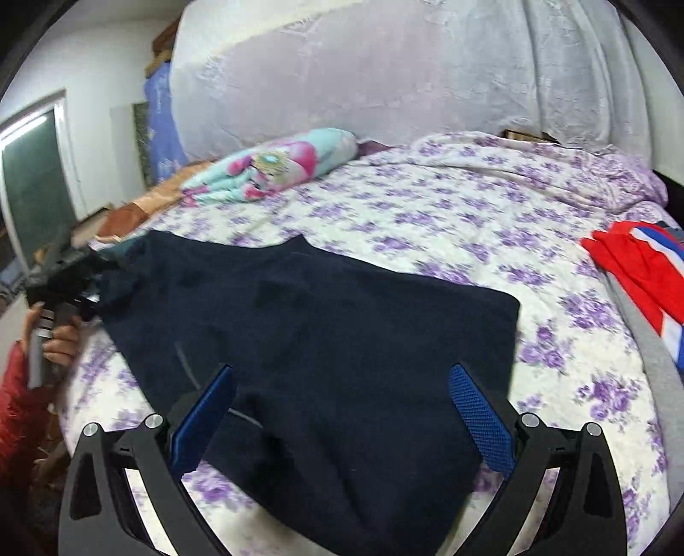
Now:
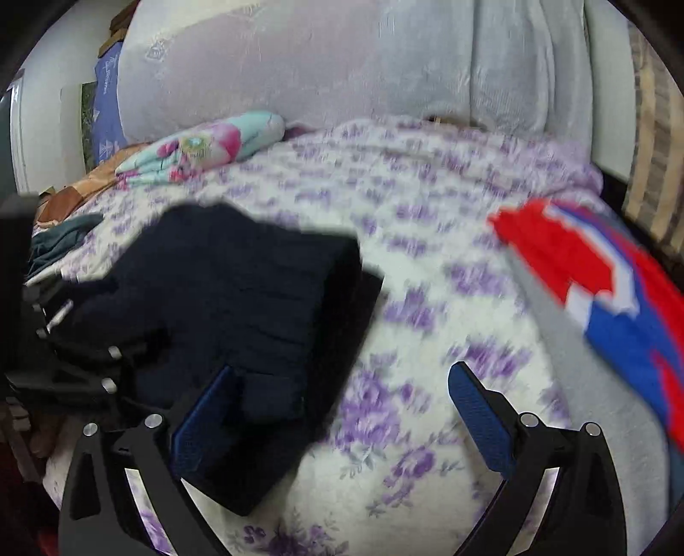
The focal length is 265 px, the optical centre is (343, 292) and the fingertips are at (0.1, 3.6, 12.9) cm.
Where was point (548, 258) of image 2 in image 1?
[642, 285]
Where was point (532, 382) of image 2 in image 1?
[641, 416]
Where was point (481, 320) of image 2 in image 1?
[600, 356]
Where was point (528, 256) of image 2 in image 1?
[626, 285]
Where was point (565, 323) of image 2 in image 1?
[662, 355]
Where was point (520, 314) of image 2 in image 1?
[628, 349]
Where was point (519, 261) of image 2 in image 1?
[619, 291]
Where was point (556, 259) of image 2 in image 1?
[650, 286]
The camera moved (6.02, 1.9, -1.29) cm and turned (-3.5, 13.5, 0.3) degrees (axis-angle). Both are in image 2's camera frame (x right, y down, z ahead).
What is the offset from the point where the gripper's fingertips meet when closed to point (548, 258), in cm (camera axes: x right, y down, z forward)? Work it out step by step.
Same point in image 1: (642, 285)
Lens distortion: too large to triangulate
Depth ≈ 22.1 cm
Right of the camera ≈ 22.2 cm
Down from the camera ≈ -3.7 cm
Offset = (right, down, depth) - fingertips = (22.2, -3.7, 22.1) - (0.1, 3.6, 12.9) = (22.1, -7.3, 9.2) cm
Would closing now pinch that exact spot? no
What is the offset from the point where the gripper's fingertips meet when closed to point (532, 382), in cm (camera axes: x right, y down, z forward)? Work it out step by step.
Same point in image 1: (641, 416)
Lens distortion: too large to triangulate
Depth ≈ 14.0 cm
Right of the camera ≈ 13.0 cm
Down from the camera ≈ 6.2 cm
Offset = (right, down, depth) - fingertips = (13.0, 6.2, 14.0) - (0.1, 3.6, 12.9) = (12.9, 2.6, 1.1) cm
Would closing now pinch that exact spot? no
